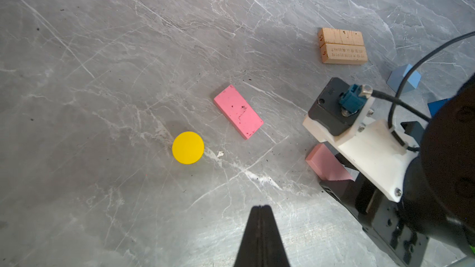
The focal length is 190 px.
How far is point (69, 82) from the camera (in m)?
0.20
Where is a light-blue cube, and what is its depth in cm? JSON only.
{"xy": [397, 74], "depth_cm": 30.8}
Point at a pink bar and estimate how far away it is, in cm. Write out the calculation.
Location: (230, 101)
Opposite edges: (221, 92), (255, 131)
Apparent span = sqrt((255 - 221)^2 + (131 - 92)^2) = 52 px
Actual span ≈ 6.0 cm
Depth = focal length * actual span / apparent span = 190 * 6.0 / 52 = 21.9 cm
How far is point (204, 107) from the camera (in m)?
0.23
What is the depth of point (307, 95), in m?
0.27
